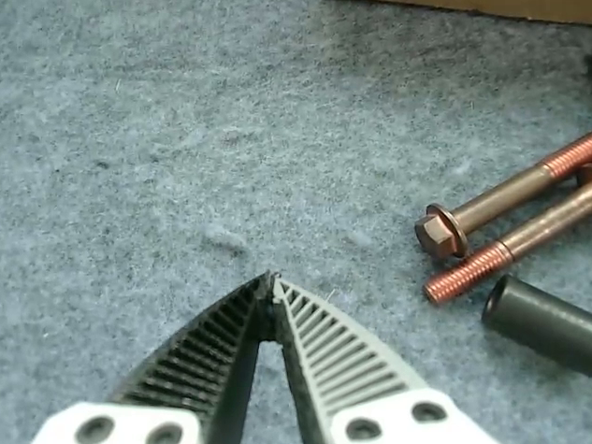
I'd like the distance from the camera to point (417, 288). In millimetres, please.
~147 mm

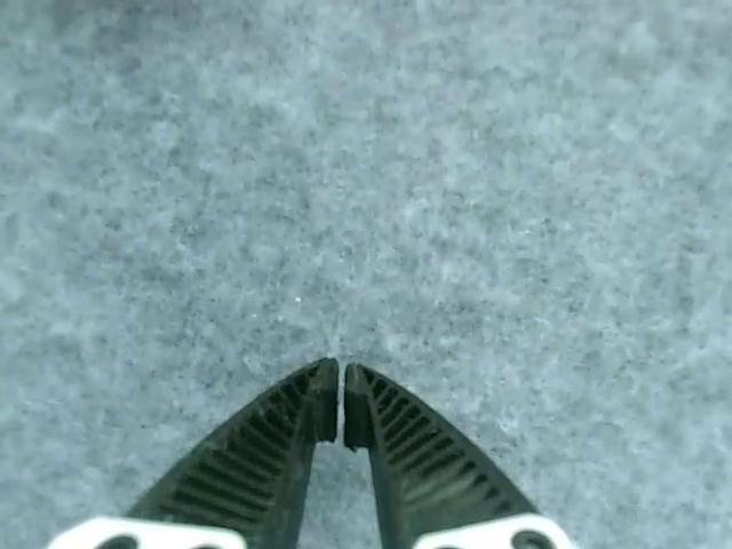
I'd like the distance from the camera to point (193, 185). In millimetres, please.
~144 mm

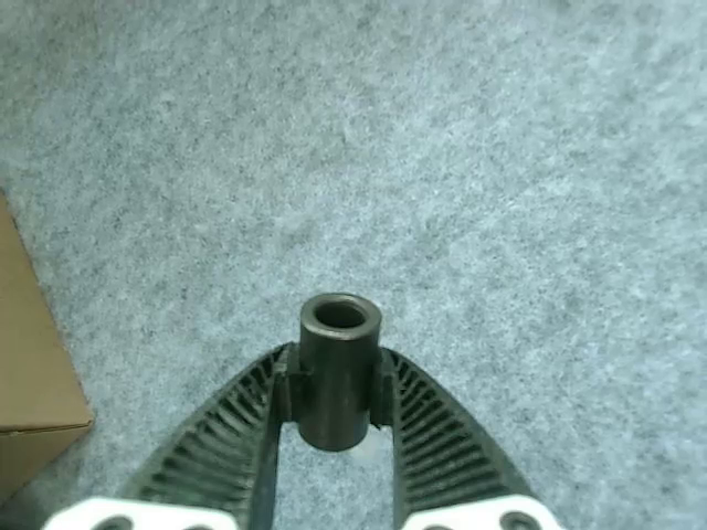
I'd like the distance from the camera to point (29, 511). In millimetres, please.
~211 mm

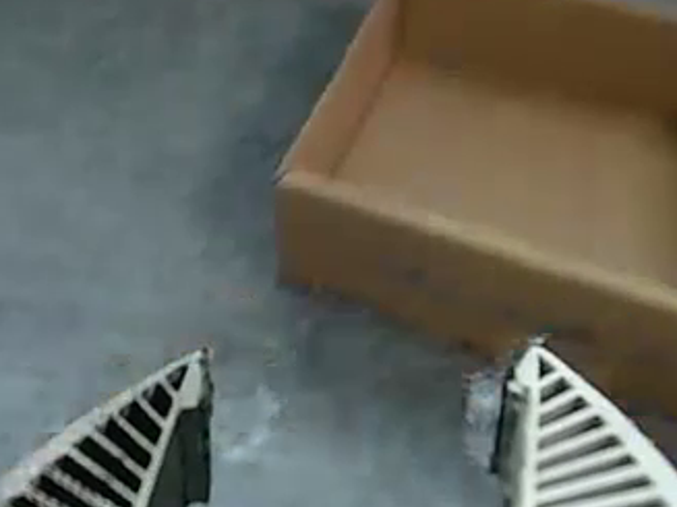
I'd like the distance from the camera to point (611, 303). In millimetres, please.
~263 mm

